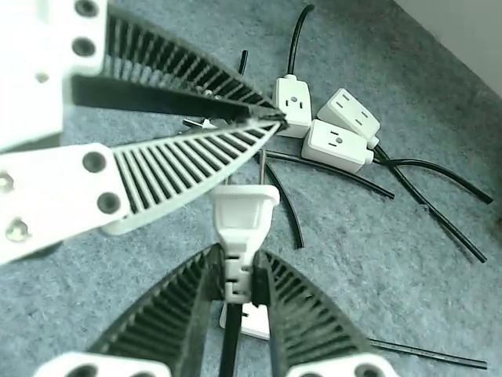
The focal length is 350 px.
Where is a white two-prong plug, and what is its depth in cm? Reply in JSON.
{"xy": [243, 208], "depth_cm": 11.8}
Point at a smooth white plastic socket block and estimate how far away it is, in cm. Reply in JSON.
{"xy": [292, 94], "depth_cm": 29.0}
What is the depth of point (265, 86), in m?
0.312
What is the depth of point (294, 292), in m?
0.096
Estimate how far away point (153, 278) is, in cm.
21.8
